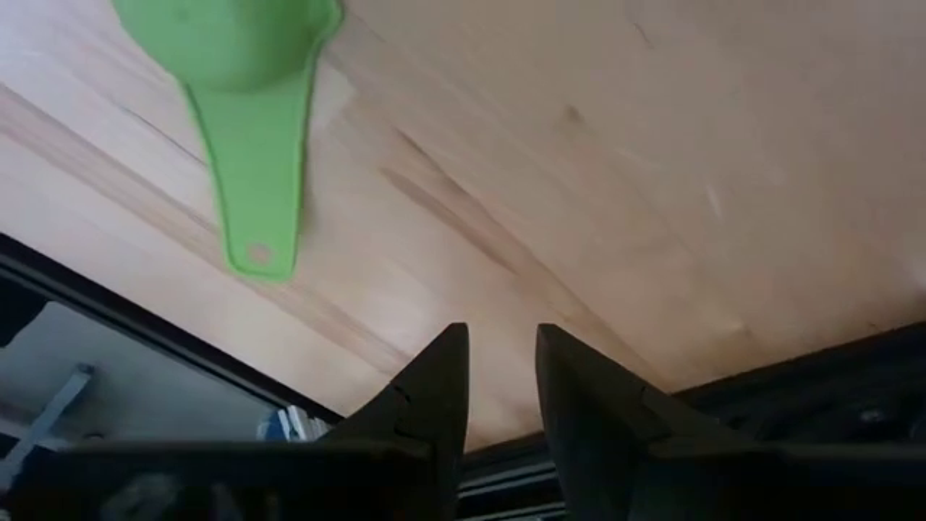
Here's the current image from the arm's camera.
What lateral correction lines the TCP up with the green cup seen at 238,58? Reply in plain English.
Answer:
Measured sideways from the fingers, the position of the green cup seen at 238,58 is 6.9 centimeters left.
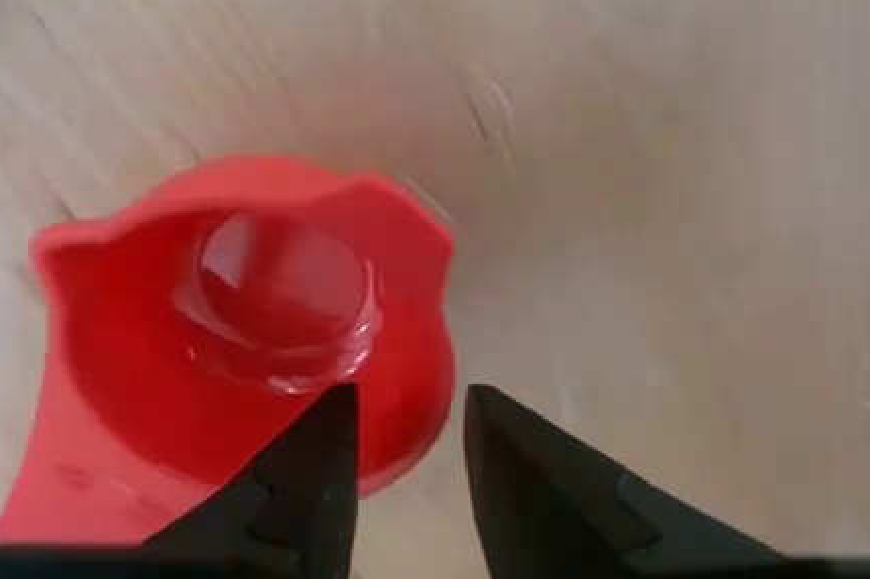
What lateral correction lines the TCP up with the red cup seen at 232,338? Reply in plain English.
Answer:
Measured sideways from the fingers, the position of the red cup seen at 232,338 is 3.3 centimeters left.
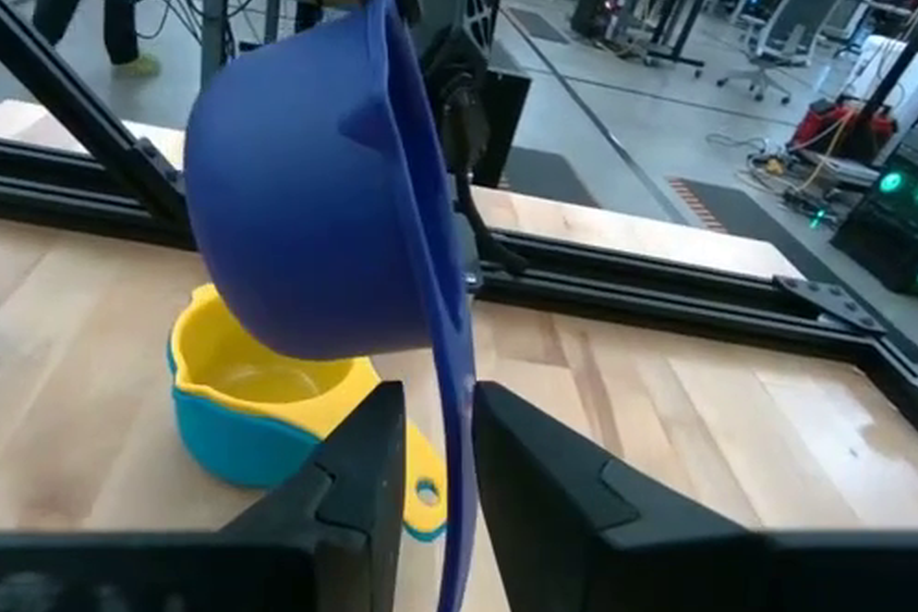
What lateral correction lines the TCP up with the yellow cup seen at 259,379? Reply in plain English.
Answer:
Measured sideways from the fingers, the position of the yellow cup seen at 259,379 is 7.4 centimeters left.
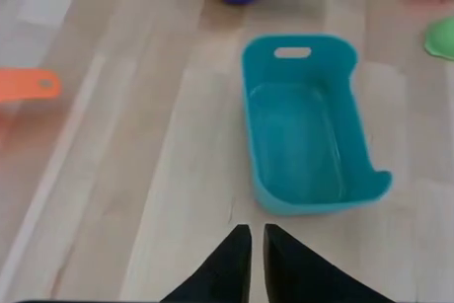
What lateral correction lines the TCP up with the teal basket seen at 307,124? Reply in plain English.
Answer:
Measured sideways from the fingers, the position of the teal basket seen at 307,124 is 7.0 centimeters right.
